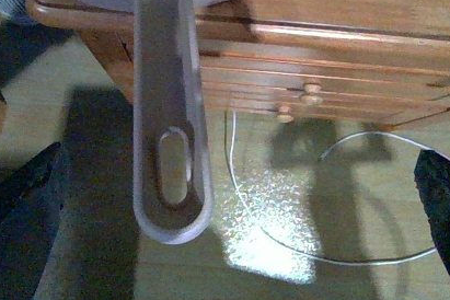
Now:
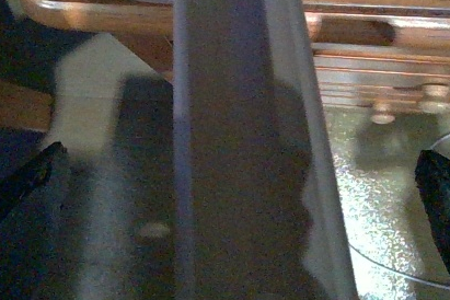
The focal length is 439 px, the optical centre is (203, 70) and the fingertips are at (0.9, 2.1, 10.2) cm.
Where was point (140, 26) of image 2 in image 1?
[105, 27]
